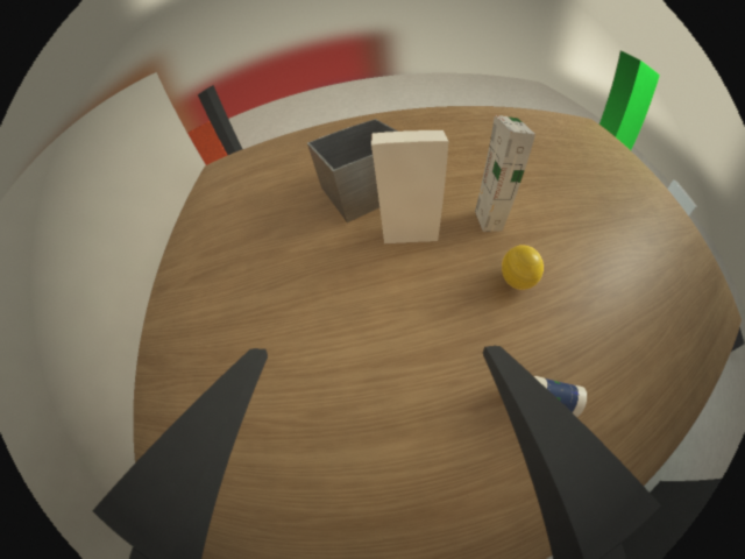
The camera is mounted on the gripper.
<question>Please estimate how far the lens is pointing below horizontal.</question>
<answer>58°</answer>
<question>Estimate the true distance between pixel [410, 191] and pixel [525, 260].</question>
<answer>185 mm</answer>
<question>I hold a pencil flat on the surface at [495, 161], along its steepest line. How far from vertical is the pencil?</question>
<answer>0°</answer>
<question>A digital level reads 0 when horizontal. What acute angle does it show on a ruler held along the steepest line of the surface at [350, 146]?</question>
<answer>90°</answer>
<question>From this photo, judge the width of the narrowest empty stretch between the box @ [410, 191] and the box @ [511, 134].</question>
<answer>86 mm</answer>
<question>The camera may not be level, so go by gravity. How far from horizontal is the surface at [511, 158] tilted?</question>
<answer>90°</answer>
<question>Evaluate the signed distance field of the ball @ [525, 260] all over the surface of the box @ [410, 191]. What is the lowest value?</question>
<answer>111 mm</answer>
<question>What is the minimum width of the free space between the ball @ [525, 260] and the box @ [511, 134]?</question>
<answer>68 mm</answer>
